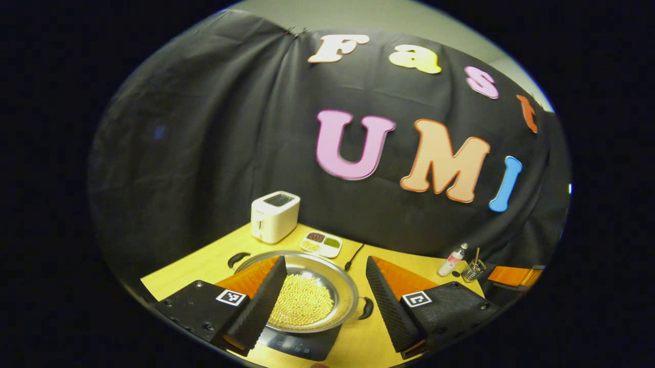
<question>Is it more than 0.8 m from the camera to the surface at column 423, row 161? Return a boolean.</question>
<answer>false</answer>
<question>what depth is the pot at pixel column 306, row 301 at
(in metres) Answer in a sentence.</question>
<answer>By my estimate, the pot at pixel column 306, row 301 is 0.30 m from the camera.</answer>
<question>Looking at this photo, what's the depth of the toaster at pixel column 275, row 215? (in metres) Answer in a sentence.</question>
<answer>In camera coordinates, the toaster at pixel column 275, row 215 has a depth of 0.52 m.</answer>
